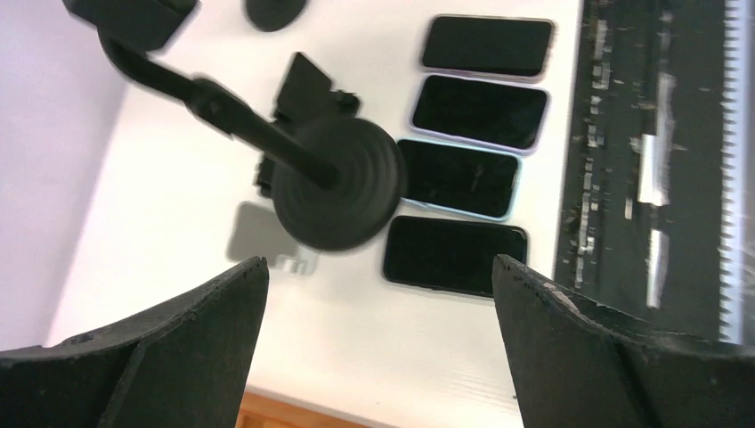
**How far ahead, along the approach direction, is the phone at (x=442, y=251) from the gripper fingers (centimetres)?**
Projected onto the approach axis, the distance from the fingertips to the phone at (x=442, y=251) comes to 15.1 cm.

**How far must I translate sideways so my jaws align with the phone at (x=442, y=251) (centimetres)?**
Centering the tool tip on the phone at (x=442, y=251) calls for a sideways translation of 6.5 cm right.

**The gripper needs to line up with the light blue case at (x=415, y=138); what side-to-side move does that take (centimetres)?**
Seen from the wrist camera, the light blue case at (x=415, y=138) is offset from the fingertips by 4.1 cm right.

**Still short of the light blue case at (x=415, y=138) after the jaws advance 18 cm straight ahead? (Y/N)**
Y.

